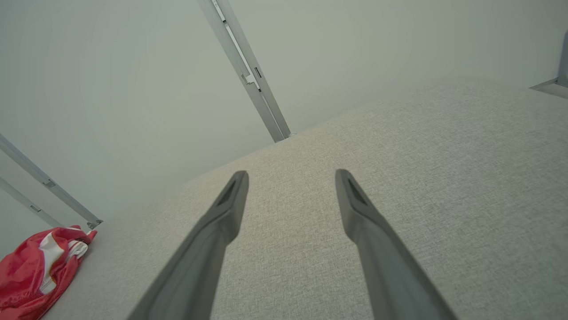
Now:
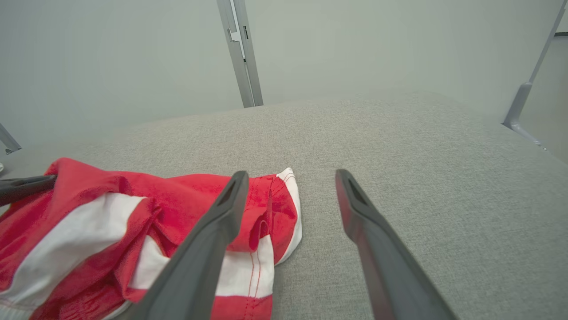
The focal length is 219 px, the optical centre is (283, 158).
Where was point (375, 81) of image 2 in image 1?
[396, 76]
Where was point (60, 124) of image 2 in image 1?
[125, 193]
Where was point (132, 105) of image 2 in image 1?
[177, 162]
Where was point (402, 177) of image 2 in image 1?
[446, 193]
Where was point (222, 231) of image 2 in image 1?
on the gripper
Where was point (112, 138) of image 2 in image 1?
[168, 203]
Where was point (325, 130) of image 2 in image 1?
[354, 154]
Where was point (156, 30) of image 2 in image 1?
[182, 95]
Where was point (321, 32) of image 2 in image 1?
[328, 48]
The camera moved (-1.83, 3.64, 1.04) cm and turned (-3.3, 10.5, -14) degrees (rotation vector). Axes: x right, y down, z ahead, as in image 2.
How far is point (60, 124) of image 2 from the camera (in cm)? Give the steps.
Same point in image 1: (125, 193)
Lens distortion: too large to triangulate
Depth ~ 75.4 cm
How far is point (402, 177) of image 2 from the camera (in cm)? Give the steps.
Same point in image 1: (446, 193)
Lens distortion: small
Without the rotation = (446, 193) rotated by (3.3, -10.5, 14) degrees = (380, 207)
Disparity in y = 207 - 177 = 30 px
Pixels from centre = 207 - 158 = 49 px
Depth = (focal length * move down - pixels from centre * move ahead) / disparity = (219 * 3.64 - 49 * 1.04) / 30 = (797.16 - 50.96) / 30 = 746.2 / 30 = 24.9 cm
